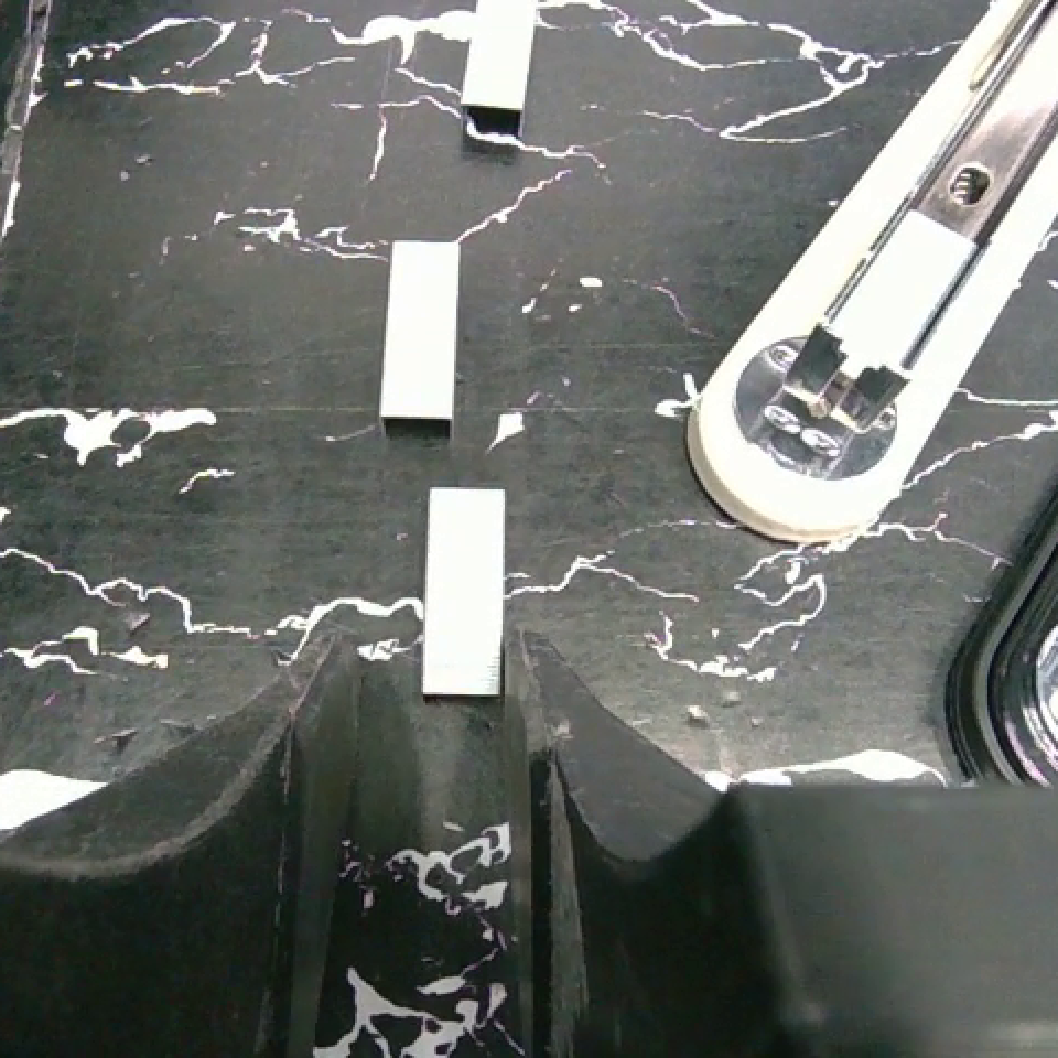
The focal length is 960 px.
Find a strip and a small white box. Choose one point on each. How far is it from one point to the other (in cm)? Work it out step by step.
Strip: pixel (463, 589), depth ≈ 15.5 cm
Small white box: pixel (424, 263), depth ≈ 17.4 cm
Gap across the image ≈ 5.9 cm
Depth gap = 17.4 - 15.5 = 1.9 cm
Distance = sqrt(gap across the image^2 + depth gap^2) = sqrt(5.9^2 + 1.9^2) = 6.2 cm
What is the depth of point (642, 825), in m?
0.073
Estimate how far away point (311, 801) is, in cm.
11.7
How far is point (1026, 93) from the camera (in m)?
0.165
